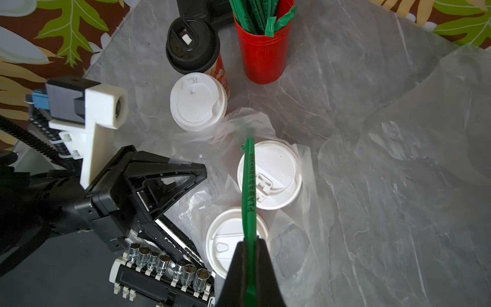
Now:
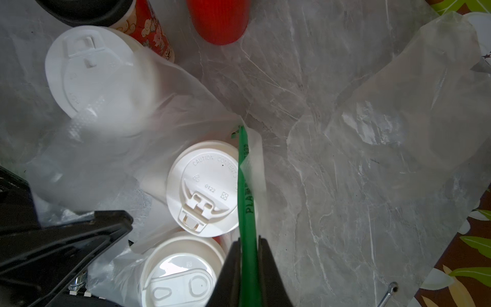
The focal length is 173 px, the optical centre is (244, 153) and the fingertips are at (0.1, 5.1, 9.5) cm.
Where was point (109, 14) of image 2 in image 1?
[204, 66]
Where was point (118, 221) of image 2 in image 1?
[201, 168]
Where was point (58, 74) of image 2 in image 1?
[176, 98]
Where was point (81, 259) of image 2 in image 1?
[177, 191]
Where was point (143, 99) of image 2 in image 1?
[218, 111]
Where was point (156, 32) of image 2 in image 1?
[223, 76]
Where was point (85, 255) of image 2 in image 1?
[180, 189]
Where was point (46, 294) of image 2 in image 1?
[159, 207]
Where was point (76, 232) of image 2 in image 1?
[182, 168]
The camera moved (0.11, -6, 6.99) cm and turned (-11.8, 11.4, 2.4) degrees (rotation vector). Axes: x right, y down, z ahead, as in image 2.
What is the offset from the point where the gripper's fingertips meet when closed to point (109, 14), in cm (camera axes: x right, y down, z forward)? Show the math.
In image 1: (204, 66)
Lens distortion: small
With the camera's turn undone = (204, 66) rotated by (11.8, -11.4, -2.4) degrees = (151, 9)
Disparity in x = 151 − 109 = 42 px
Pixels from centre = 151 − 244 = -93 px
Depth = (focal length × move right − pixels from centre × move ahead) ÷ disparity = (173 × 0.11 − (-93) × 6.99) ÷ 42 = (19.03 − (-650.07)) ÷ 42 = 669.1 ÷ 42 = 15.9 cm
Right of the camera ≈ -12.5 cm
Down from the camera ≈ -12.0 cm
Offset = (right, down, depth) − fingertips = (-12.5, -12.0, 15.9) − (0.1, 5.1, 9.5) = (-12.6, -17.1, 6.4) cm
Is that point where the fingertips would close? no
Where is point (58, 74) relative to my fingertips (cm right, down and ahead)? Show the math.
In image 1: (176, 98)
Lens distortion: small
With the camera's turn undone = (176, 98) rotated by (11.8, -11.4, -2.4) degrees = (119, 50)
Disparity in x = 119 − 58 = 61 px
Pixels from centre = 119 − 244 = -125 px
Depth = (focal length × move right − pixels from centre × move ahead) ÷ disparity = (173 × 0.11 − (-125) × 6.99) ÷ 61 = (19.03 − (-873.75)) ÷ 61 = 892.78 ÷ 61 = 14.6 cm
Right of the camera ≈ -15.8 cm
Down from the camera ≈ -6.2 cm
Offset = (right, down, depth) − fingertips = (-15.8, -6.2, 14.6) − (0.1, 5.1, 9.5) = (-15.9, -11.3, 5.1) cm
Is that point where the fingertips would close? no
